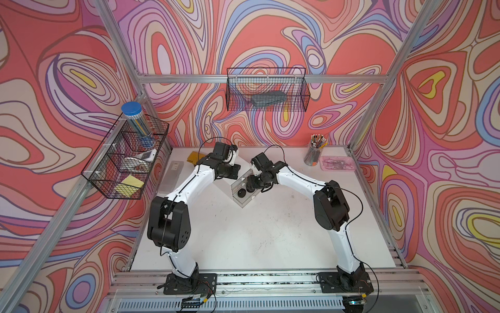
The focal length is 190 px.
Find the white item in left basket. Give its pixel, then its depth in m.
(149, 156), 0.742 m
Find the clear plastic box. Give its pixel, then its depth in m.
(176, 167), 1.090 m
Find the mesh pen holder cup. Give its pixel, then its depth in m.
(312, 155), 1.084 m
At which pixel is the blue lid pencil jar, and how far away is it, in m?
(133, 111), 0.711 m
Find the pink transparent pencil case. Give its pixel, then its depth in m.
(327, 163), 1.133 m
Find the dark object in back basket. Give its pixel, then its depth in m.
(274, 96), 0.892 m
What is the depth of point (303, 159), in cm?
116.7
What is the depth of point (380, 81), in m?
0.918
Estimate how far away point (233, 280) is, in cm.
76.4
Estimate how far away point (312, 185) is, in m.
0.599
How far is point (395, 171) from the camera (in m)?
0.888
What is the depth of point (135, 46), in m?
0.815
